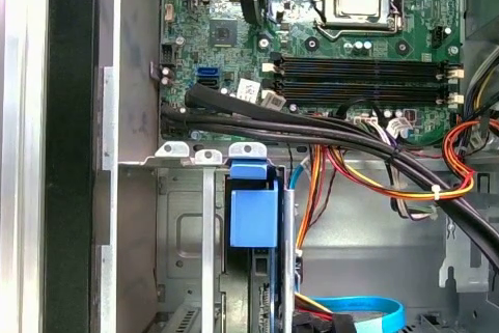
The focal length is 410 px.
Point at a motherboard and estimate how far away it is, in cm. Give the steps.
Position in the image: (295, 12)
Opposite edges: (161, 25), (458, 29)
Span in pixels = sqrt((458 - 161)^2 + (29 - 25)^2) = 297 px
Actual span ≈ 24.3 cm
Distance from the camera = focal length * actual span / span in pixels = 410 * 24.3 / 297 = 33.5 cm
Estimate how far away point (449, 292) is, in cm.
35.3
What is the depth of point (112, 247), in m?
0.175
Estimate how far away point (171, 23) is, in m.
0.324
